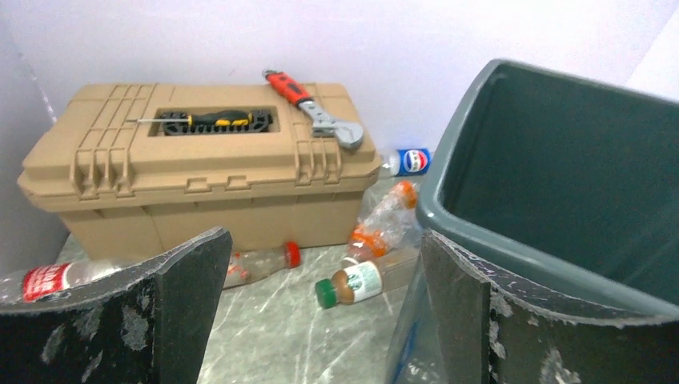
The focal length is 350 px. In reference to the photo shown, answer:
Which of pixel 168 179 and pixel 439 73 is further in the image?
pixel 439 73

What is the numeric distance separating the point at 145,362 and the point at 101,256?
0.520m

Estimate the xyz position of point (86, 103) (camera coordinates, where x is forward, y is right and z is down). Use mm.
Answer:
(480, -355, -127)

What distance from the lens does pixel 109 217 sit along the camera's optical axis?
1.477ft

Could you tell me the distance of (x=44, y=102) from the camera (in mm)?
579

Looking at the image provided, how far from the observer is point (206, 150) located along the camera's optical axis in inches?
16.93

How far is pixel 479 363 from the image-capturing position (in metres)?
0.087

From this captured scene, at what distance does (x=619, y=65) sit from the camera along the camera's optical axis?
0.758 m

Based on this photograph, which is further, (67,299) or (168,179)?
(168,179)

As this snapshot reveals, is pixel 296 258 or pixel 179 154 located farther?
pixel 296 258

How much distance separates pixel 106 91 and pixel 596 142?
25.95 inches

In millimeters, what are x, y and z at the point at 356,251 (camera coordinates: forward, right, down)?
(564, 29, 93)

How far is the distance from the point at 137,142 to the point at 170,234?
0.147 m

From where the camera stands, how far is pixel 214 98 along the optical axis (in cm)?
52.7

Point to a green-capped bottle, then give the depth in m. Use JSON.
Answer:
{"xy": [359, 282], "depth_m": 0.498}

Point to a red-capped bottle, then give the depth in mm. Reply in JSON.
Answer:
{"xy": [256, 264], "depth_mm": 527}

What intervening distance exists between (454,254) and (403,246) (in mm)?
482

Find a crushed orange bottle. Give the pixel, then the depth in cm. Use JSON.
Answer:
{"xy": [384, 220], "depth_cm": 59.0}

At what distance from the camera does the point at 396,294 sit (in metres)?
0.549

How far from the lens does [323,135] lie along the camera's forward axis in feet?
1.530
